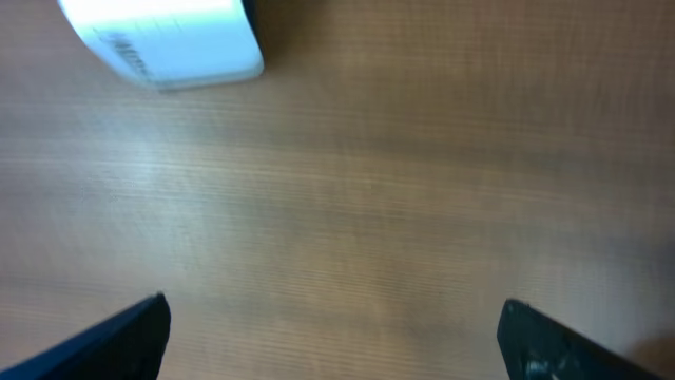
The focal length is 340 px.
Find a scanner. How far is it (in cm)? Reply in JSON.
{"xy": [164, 42], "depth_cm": 17.9}
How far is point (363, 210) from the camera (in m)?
0.206
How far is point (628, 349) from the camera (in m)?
0.185
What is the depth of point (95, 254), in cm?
21.8
